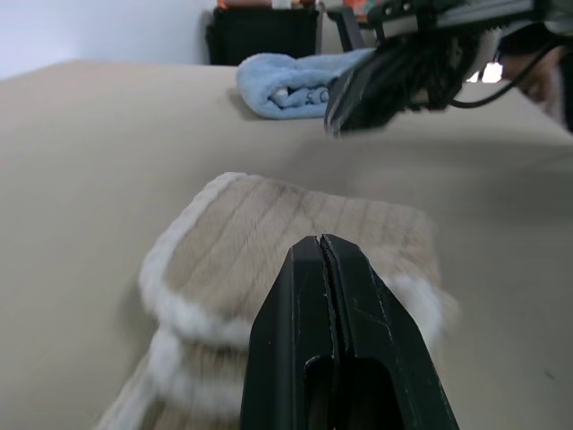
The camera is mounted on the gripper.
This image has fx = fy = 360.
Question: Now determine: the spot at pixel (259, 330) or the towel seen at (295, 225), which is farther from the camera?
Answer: The towel seen at (295, 225)

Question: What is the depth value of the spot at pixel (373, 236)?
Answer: 18.2 cm

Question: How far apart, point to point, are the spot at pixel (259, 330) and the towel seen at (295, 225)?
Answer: 11.7 cm

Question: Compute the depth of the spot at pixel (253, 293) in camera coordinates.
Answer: 13.2 cm

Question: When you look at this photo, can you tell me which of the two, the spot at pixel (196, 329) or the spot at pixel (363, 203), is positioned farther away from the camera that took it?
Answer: The spot at pixel (363, 203)

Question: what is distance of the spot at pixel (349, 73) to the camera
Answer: 16.6 cm

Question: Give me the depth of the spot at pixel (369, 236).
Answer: 18.1 cm

